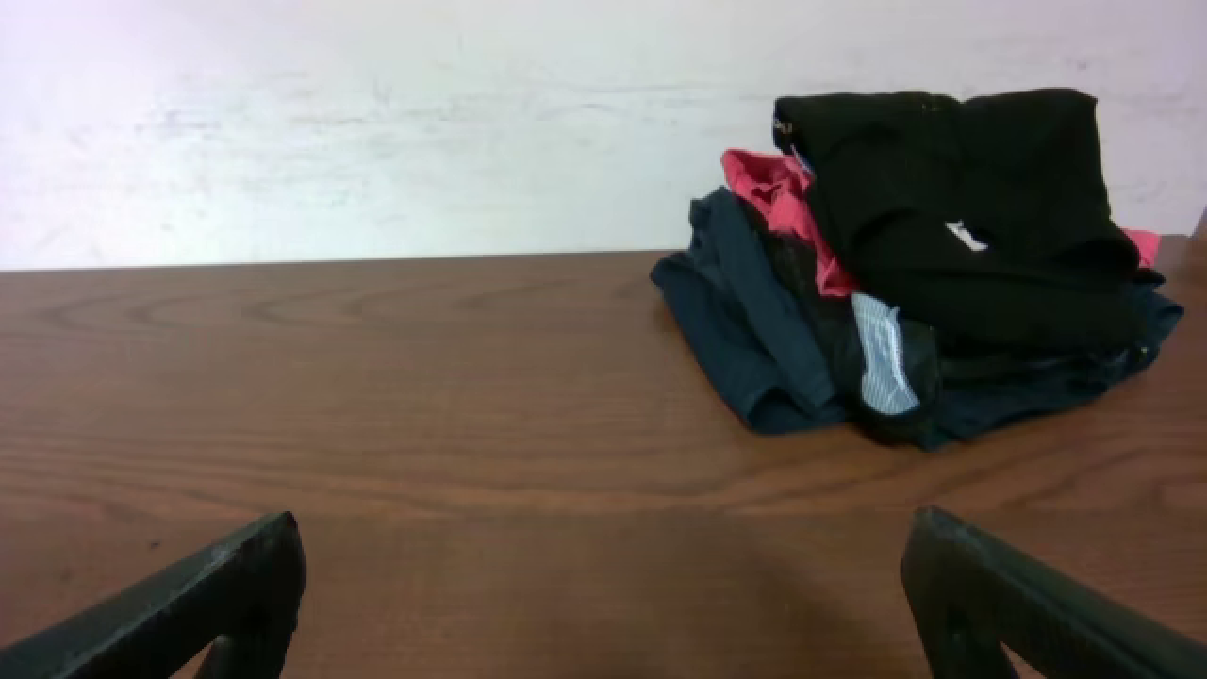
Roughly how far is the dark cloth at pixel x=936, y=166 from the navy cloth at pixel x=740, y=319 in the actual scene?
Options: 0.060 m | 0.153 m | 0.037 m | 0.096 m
0.153 m
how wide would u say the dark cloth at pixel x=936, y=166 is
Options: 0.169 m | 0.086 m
0.169 m
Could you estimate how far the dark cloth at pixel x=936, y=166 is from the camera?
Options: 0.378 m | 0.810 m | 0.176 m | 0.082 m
0.378 m
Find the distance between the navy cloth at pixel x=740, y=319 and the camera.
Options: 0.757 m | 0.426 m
0.426 m
